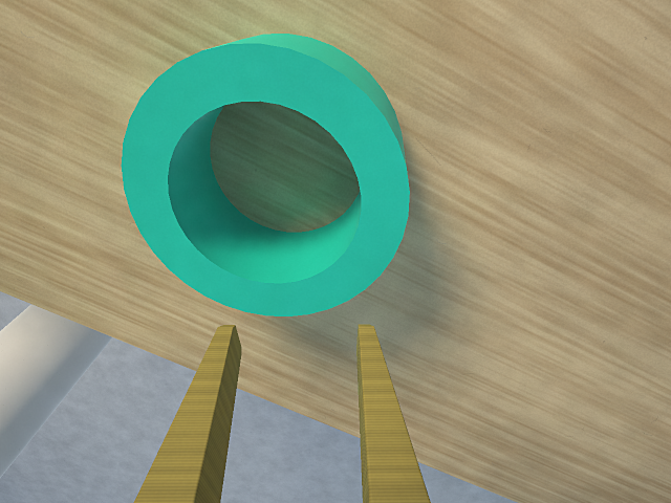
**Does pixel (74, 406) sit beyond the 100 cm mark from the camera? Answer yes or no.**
yes

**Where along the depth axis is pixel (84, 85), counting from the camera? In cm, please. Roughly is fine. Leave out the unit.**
20

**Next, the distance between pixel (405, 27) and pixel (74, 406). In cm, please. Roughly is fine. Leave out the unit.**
184

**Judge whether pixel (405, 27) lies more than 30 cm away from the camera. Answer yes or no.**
no

